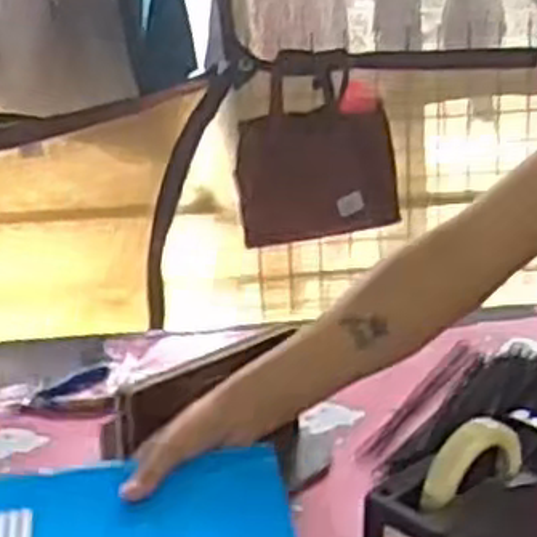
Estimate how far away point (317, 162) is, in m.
1.760
